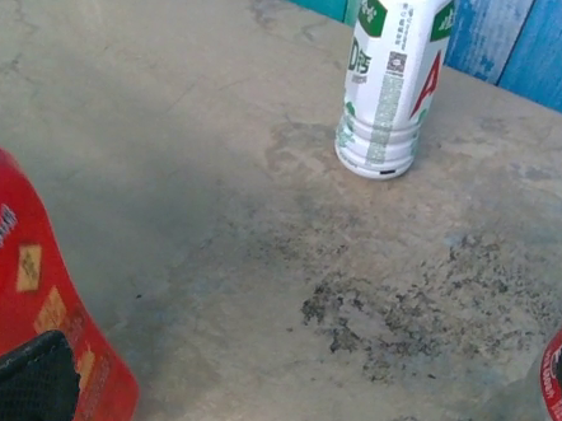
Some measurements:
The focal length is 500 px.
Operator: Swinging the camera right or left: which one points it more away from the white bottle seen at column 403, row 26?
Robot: left
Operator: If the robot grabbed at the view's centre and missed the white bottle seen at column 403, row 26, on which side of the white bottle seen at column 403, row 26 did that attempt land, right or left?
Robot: left
